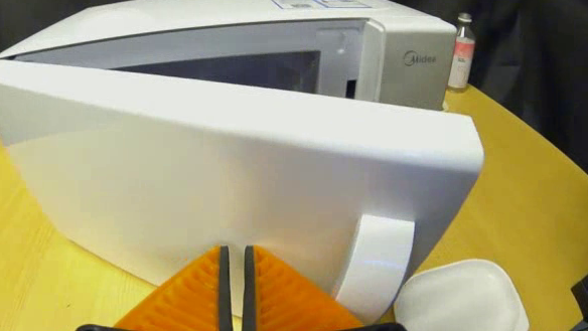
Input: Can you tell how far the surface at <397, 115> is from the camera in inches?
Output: Roughly 4 inches
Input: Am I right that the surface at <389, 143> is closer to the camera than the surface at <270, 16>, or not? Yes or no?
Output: Yes
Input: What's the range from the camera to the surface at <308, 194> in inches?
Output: Roughly 5 inches
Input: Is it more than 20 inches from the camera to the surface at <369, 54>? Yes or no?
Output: No
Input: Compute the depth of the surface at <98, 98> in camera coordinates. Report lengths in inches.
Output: Roughly 5 inches
